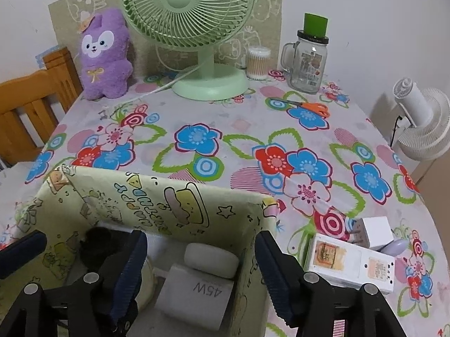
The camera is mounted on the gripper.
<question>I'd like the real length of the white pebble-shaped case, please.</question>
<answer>4.6 cm.</answer>
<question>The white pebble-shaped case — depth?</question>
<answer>16.9 cm.</answer>
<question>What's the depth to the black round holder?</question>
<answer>19.8 cm.</answer>
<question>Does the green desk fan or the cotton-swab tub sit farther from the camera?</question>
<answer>The cotton-swab tub.</answer>
